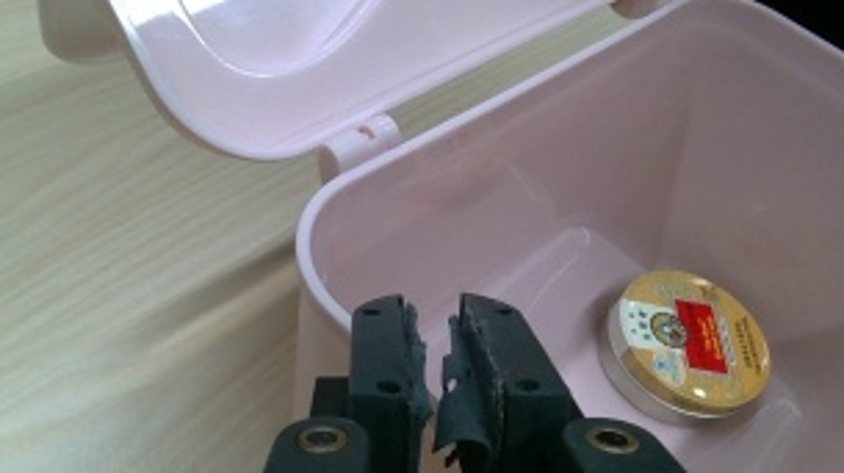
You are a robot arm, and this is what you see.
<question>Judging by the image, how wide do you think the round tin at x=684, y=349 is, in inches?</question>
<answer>About 3in</answer>
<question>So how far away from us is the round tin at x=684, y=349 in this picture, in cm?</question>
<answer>About 26cm</answer>
